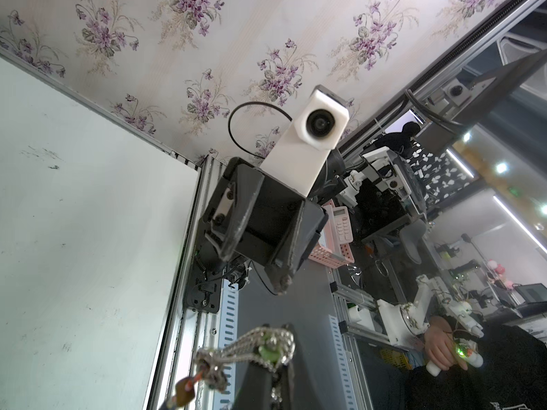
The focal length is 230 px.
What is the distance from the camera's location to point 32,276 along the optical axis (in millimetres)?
310

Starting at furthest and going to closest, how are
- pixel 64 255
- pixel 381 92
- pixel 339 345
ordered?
1. pixel 339 345
2. pixel 381 92
3. pixel 64 255

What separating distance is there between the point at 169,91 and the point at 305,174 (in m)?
0.532

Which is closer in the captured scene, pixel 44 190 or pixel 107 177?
pixel 44 190

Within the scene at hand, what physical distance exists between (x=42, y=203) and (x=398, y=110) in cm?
75.5

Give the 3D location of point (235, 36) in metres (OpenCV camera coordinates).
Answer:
(-0.084, -0.352, 0.518)

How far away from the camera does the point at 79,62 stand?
530mm

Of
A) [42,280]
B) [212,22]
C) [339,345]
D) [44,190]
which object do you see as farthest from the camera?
[339,345]

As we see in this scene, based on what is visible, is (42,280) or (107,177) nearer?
(42,280)

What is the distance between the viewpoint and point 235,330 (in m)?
0.467

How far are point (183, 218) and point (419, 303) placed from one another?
87.0cm

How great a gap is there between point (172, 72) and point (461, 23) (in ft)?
2.205

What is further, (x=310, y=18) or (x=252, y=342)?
(x=310, y=18)

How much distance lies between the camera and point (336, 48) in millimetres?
541

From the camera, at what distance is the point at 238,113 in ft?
2.083

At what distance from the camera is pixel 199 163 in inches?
28.56

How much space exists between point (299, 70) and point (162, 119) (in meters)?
0.377

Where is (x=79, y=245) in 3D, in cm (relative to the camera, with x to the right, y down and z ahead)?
(-29.4, 5.7, 36.3)

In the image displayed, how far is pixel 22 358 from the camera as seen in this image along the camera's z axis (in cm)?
27.0

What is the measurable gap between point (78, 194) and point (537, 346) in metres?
1.244

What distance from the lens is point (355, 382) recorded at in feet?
2.044

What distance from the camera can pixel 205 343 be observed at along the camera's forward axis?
413 mm

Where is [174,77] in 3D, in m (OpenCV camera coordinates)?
(-0.237, -0.288, 0.565)
